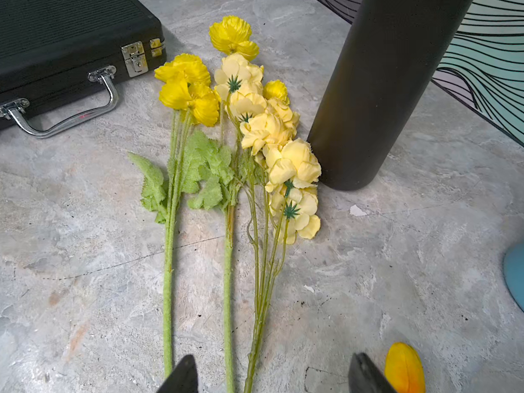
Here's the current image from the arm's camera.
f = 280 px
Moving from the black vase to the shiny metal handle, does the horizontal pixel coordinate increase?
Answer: No
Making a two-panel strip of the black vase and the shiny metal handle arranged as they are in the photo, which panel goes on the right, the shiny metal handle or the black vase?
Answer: The black vase
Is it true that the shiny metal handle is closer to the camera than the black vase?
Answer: No
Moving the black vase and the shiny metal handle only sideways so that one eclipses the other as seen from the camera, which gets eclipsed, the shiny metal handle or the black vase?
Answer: The shiny metal handle
